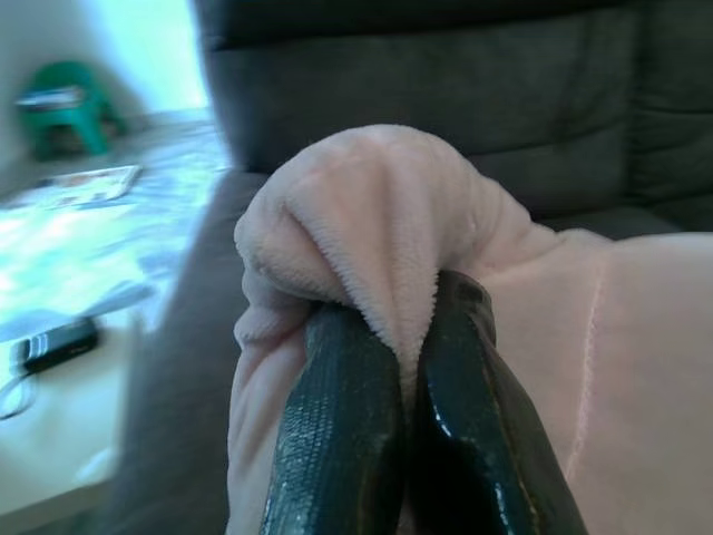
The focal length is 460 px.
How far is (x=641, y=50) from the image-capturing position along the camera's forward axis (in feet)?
2.393

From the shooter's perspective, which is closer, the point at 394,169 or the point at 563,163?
the point at 394,169

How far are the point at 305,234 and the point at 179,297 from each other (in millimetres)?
404

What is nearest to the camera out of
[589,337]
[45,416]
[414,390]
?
[414,390]

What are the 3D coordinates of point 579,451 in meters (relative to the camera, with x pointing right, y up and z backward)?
(0.043, -0.036, -0.085)

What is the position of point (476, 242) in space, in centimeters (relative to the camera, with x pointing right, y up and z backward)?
(2.8, 0.5, -10.4)

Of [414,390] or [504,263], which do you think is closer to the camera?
[414,390]

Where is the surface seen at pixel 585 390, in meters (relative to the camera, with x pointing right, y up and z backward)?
(0.049, -0.027, -0.095)

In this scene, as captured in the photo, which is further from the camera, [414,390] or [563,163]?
[563,163]

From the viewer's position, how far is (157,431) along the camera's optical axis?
31.1 centimetres

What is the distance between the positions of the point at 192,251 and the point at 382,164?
481 mm

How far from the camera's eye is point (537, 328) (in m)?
0.105

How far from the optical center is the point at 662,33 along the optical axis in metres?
0.724

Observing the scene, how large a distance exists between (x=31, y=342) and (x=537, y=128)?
0.876 metres

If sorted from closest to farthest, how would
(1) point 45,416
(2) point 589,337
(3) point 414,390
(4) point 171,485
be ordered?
(3) point 414,390, (2) point 589,337, (4) point 171,485, (1) point 45,416

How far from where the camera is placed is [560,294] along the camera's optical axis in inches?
4.32

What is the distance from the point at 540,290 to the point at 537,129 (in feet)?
2.271

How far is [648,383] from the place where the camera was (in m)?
0.100

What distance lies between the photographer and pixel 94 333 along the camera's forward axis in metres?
0.730

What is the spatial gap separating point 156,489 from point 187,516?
0.031 meters

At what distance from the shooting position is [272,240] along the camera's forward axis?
0.077 meters

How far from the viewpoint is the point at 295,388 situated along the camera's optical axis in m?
0.062

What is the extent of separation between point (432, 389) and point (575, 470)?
0.046 metres
